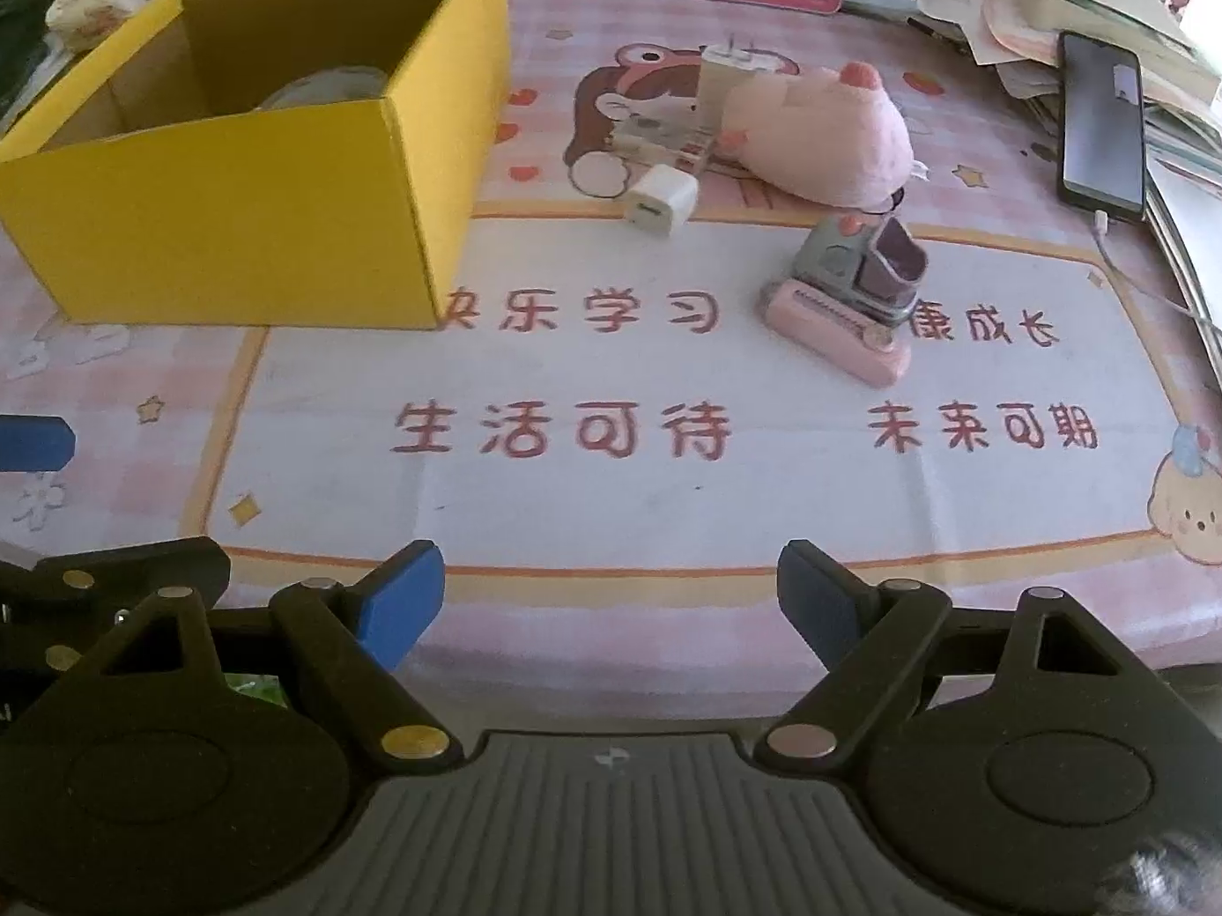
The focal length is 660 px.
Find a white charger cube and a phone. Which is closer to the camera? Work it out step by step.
White charger cube: at (662, 203), depth ~ 30.9 cm
Phone: at (1101, 116), depth ~ 36.1 cm
Comparison: 30.9 < 36.1
Answer: white charger cube
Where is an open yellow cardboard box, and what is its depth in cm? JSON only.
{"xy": [259, 221], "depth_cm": 23.1}
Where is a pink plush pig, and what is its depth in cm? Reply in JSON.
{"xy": [815, 133], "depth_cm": 30.4}
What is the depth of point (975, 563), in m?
0.230
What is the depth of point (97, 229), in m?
0.229
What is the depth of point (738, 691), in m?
0.206
